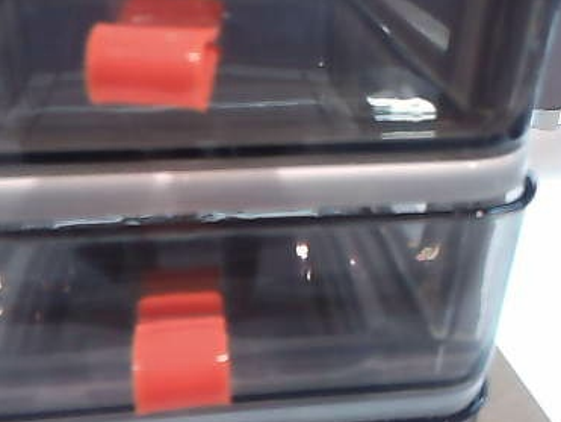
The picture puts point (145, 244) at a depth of 121 mm.
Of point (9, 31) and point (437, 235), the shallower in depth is point (9, 31).
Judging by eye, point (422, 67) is 118 mm from the camera.
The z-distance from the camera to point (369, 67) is 117 mm.
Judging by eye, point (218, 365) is 114 mm from the camera.
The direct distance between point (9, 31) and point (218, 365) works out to 62 mm.
